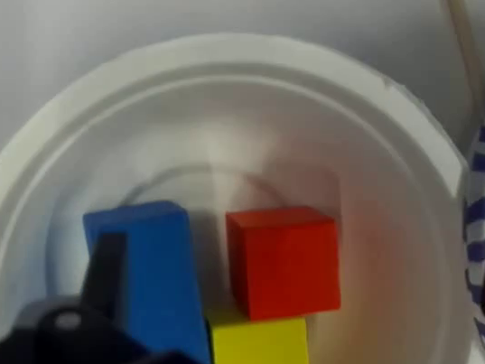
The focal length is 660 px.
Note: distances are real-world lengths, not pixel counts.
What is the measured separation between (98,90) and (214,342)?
8.9cm

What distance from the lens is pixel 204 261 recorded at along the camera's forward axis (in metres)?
0.240

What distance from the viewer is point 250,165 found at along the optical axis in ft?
0.792

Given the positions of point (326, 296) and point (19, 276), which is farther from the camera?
point (326, 296)

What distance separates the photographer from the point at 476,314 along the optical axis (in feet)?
0.679

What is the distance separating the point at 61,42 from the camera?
22.9 cm

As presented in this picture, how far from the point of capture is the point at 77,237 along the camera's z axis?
0.229m

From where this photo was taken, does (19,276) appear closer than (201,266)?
Yes

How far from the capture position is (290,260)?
8.61 inches

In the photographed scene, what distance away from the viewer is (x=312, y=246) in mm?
220

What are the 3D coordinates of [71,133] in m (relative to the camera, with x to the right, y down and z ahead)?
(-0.049, -0.014, 0.186)

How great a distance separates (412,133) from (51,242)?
0.122m

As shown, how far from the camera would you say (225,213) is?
242 mm

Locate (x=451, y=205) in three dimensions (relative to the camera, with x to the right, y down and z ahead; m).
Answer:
(0.062, 0.007, 0.206)

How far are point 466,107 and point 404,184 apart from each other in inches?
2.69

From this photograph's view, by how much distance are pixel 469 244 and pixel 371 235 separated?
41 mm

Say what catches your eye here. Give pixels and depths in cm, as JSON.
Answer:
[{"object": "orange block", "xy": [288, 266], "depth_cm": 21.9}, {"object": "white bowl", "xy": [230, 54], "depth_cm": 18.3}, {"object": "yellow block", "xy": [264, 361], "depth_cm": 21.7}, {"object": "blue block", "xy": [161, 278], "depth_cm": 21.0}]

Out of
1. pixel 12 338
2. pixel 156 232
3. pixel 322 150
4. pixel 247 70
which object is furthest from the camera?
pixel 322 150
